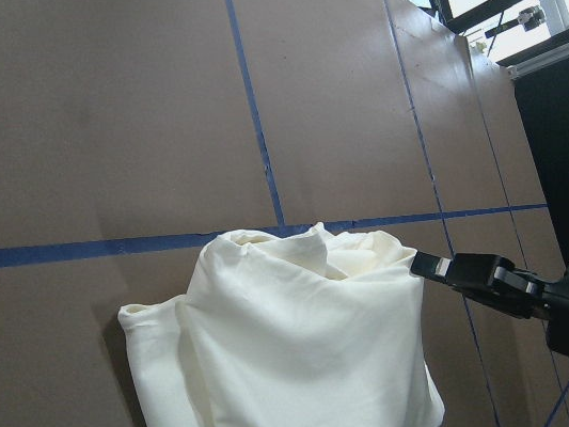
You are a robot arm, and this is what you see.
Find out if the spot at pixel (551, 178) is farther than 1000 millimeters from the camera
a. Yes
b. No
a.
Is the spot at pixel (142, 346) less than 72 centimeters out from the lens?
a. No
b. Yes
b.
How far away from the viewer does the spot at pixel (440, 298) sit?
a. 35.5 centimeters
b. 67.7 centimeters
b.
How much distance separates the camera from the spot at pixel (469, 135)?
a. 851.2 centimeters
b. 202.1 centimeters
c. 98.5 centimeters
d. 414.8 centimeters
c.
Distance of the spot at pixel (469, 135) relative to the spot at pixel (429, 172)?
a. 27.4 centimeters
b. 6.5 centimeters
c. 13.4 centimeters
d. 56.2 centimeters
a.
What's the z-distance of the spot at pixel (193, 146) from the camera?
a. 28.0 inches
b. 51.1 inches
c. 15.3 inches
c.
